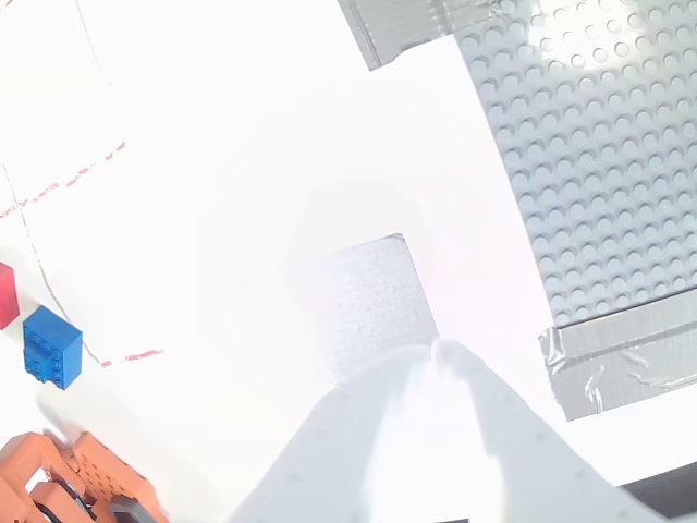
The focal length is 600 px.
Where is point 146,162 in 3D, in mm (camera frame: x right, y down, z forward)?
(-97, -31, 227)

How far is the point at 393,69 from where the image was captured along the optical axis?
0.193m

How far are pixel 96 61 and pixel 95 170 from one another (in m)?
0.050

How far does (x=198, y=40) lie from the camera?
0.202 m

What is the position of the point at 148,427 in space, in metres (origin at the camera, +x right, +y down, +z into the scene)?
(-0.131, 0.106, 0.294)

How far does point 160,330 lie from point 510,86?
0.189 metres

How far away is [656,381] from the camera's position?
21.8 centimetres

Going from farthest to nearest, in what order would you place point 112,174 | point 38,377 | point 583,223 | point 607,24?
point 38,377 > point 112,174 > point 583,223 > point 607,24

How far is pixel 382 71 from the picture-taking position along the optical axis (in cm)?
19.4

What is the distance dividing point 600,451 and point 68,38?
30.3 centimetres

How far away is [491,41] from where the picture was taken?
0.181 m

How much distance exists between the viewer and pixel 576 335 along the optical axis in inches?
8.55

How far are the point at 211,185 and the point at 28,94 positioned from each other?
11.3cm

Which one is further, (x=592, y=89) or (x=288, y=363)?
(x=288, y=363)

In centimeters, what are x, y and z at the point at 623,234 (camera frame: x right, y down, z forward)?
(8.6, -0.1, 19.7)

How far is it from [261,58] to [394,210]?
0.073m

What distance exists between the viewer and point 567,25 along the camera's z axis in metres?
0.173

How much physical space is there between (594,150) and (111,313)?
0.749 ft

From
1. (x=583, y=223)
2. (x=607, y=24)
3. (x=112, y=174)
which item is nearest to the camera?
(x=607, y=24)

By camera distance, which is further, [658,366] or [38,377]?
[38,377]

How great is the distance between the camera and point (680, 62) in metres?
0.168

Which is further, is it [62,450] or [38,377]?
[62,450]

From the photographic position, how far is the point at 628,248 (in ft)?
0.652
